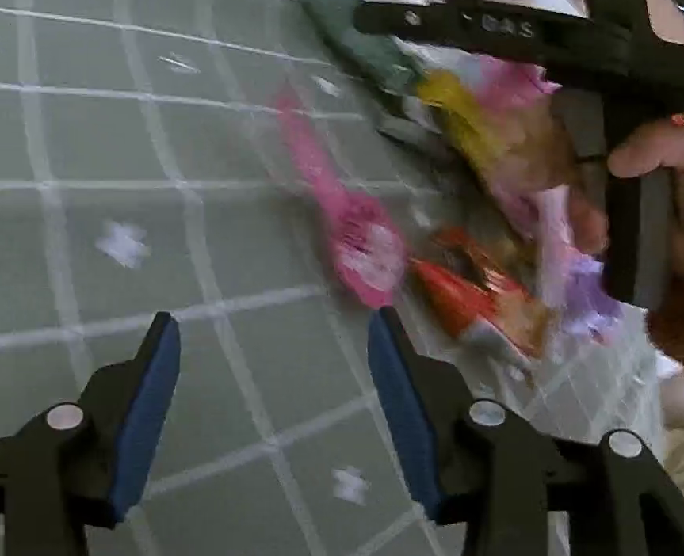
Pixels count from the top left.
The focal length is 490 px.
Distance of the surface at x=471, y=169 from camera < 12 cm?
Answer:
Nope
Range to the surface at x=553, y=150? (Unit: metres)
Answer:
0.221 m
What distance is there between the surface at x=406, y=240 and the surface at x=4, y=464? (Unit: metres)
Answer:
0.210 m
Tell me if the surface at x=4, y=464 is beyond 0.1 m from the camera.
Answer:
Nope
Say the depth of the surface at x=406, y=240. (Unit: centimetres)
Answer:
24.7 cm
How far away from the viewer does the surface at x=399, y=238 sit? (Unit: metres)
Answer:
0.235 m
